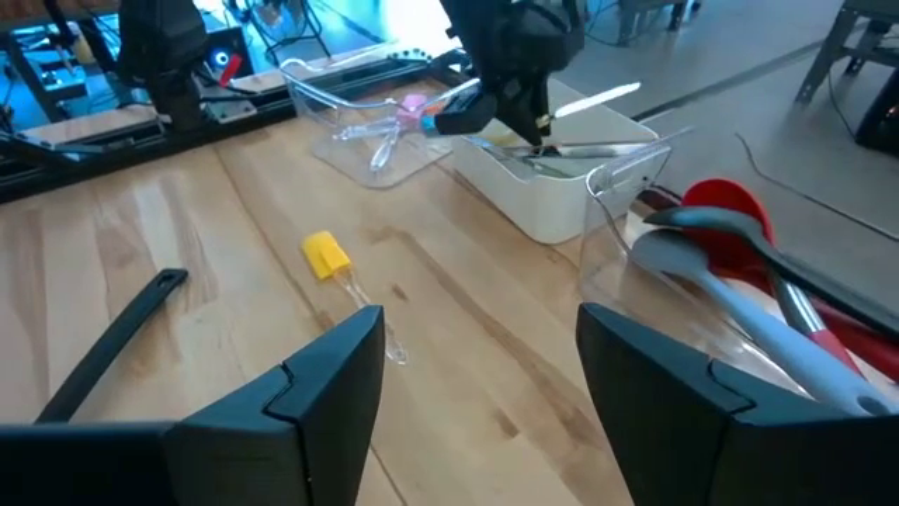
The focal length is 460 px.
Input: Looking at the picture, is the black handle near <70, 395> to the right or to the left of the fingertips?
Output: left
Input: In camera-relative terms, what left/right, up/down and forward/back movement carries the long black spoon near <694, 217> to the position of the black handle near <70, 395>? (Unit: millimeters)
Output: left: 447 mm, down: 124 mm, back: 52 mm
